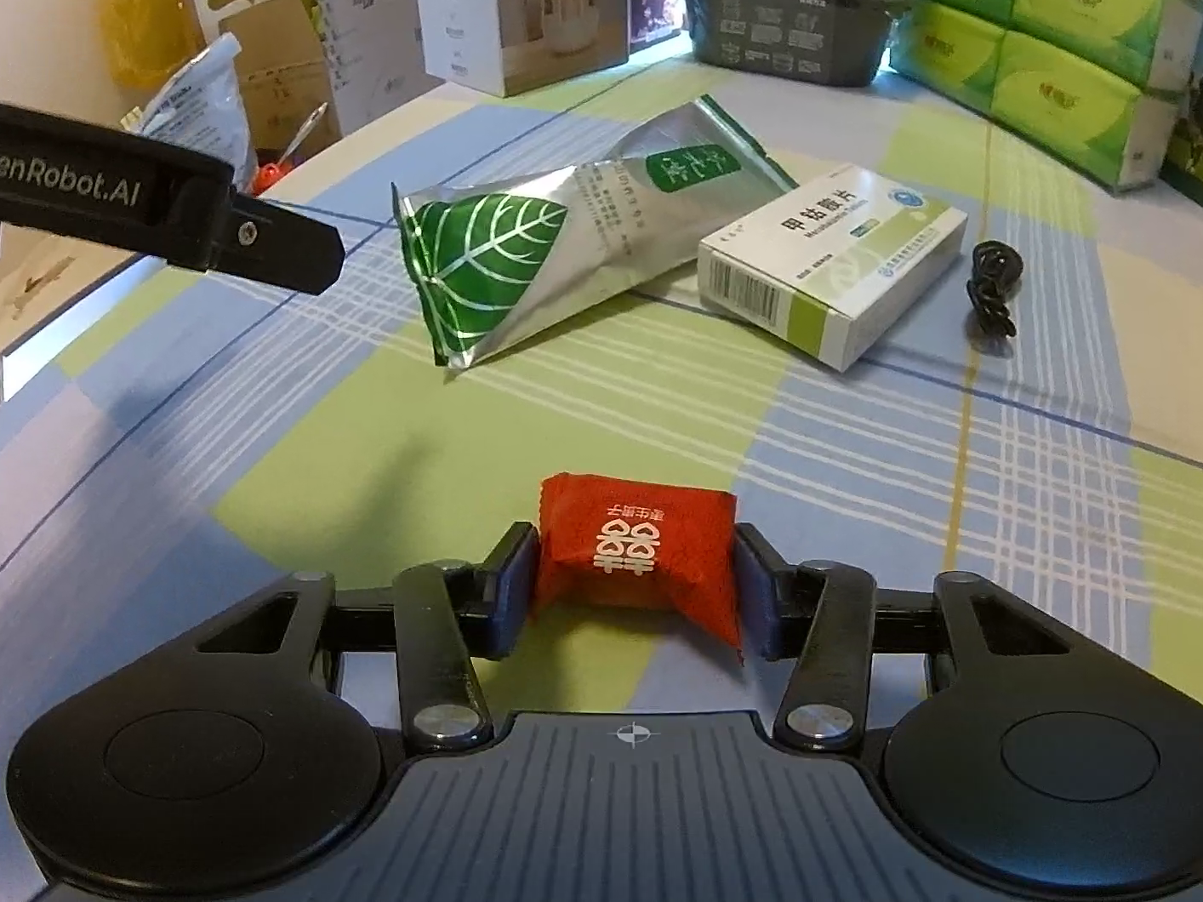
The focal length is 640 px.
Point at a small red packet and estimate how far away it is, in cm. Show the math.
Location: (617, 542)
Endpoints: (635, 606), (651, 483)
Apparent size = sqrt((651 - 635)^2 + (606 - 483)^2) = 124 px
Actual size ≈ 2.6 cm
Depth = focal length * actual size / apparent size = 640 * 2.6 / 124 = 13.4 cm
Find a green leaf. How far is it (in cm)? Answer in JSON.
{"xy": [475, 254], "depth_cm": 23.6}
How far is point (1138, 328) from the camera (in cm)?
24.5
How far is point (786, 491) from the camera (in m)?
0.19
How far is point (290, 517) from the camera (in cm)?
18.0
